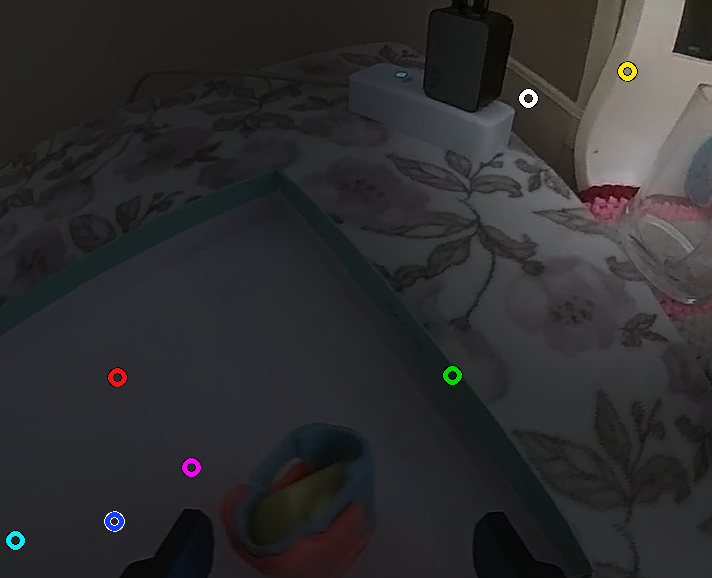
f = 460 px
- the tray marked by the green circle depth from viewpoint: 6.3 in
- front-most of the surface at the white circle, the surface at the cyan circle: the surface at the cyan circle
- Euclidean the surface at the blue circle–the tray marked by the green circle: 5.6 in
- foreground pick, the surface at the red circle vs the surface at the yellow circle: the surface at the red circle
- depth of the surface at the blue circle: 5.8 in
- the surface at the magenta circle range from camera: 6.4 in
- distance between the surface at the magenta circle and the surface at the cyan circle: 3.7 in
